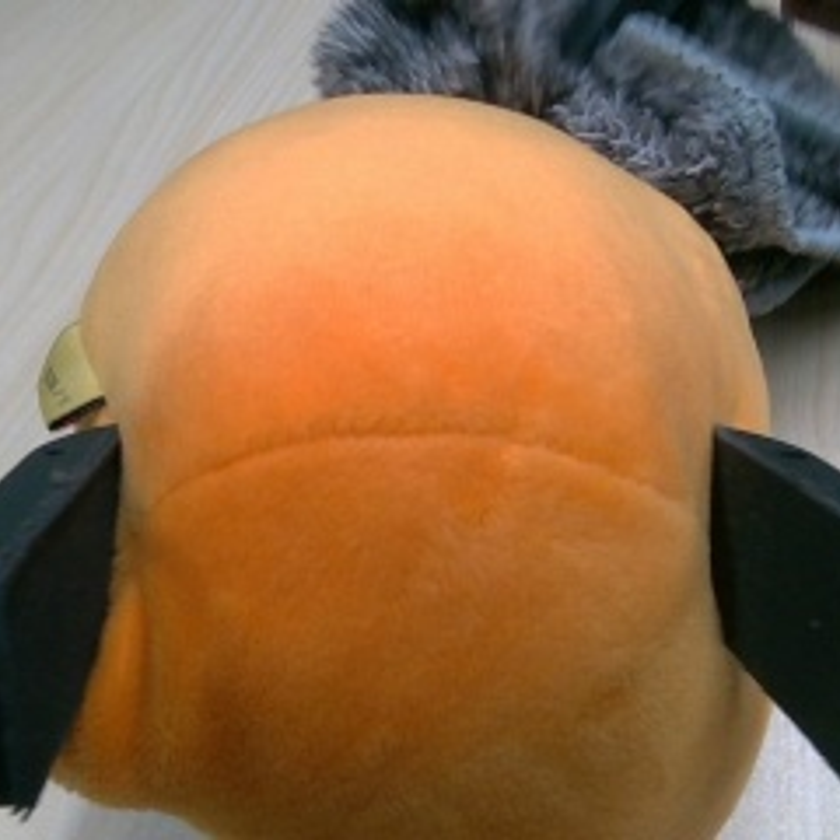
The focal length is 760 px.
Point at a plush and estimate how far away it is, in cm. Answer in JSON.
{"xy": [425, 474], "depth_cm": 7.6}
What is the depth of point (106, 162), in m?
0.331
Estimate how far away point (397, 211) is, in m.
0.081
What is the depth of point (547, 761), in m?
0.078
